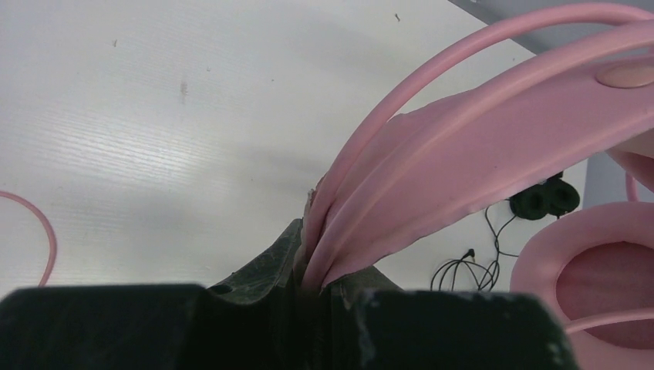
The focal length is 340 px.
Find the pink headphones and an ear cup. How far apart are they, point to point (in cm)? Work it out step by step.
Pink headphones: pixel (432, 162), depth ≈ 8.9 cm
Ear cup: pixel (530, 204), depth ≈ 60.8 cm
Offset across the image ≈ 33.9 cm
Depth offset = 60.8 - 8.9 = 51.9 cm
Distance = sqrt(offset across the image^2 + depth offset^2) = sqrt(33.9^2 + 51.9^2) = 62.0 cm
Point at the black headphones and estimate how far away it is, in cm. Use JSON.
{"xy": [551, 198], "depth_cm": 61.5}
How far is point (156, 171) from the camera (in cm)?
35.4
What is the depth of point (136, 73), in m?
0.34
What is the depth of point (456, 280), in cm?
56.2
